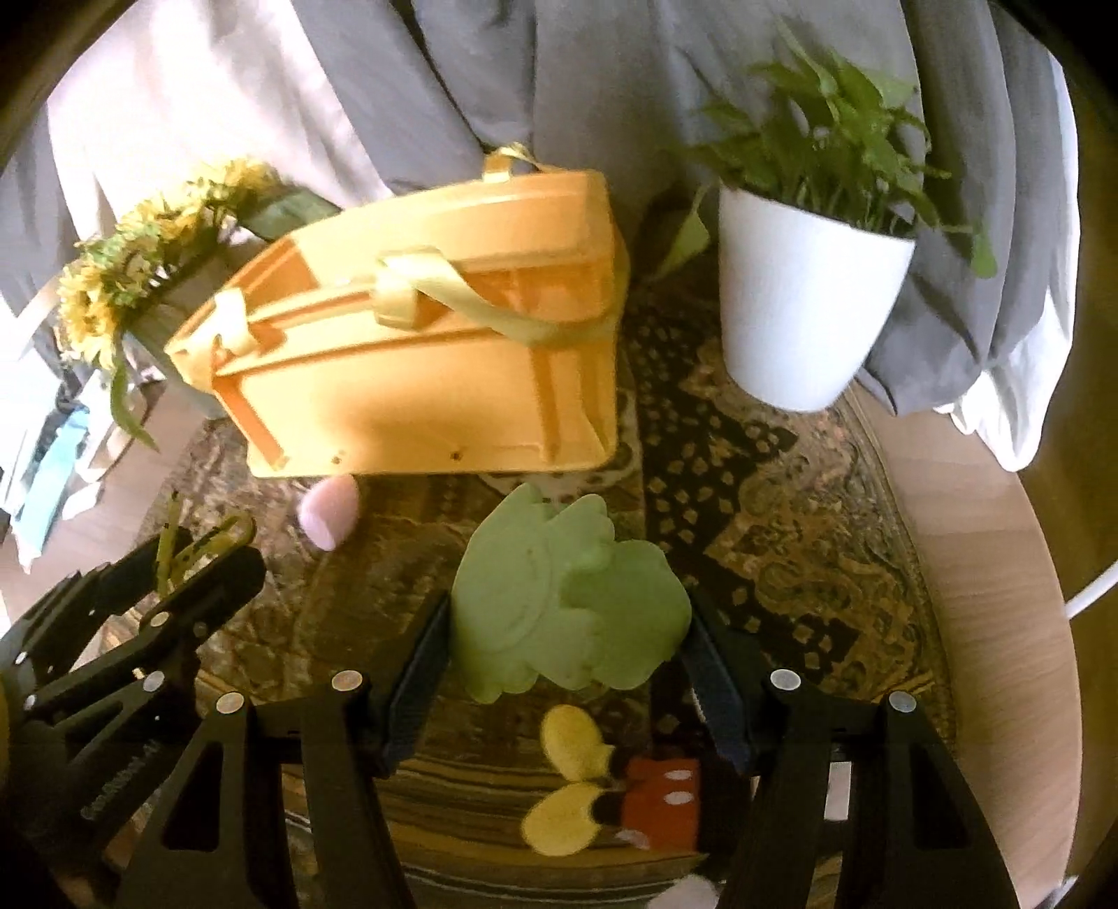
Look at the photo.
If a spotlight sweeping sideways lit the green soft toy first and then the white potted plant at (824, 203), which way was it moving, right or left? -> right
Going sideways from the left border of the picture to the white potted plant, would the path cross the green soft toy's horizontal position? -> yes
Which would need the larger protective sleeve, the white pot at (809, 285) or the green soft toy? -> the white pot
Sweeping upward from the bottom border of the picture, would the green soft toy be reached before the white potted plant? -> yes
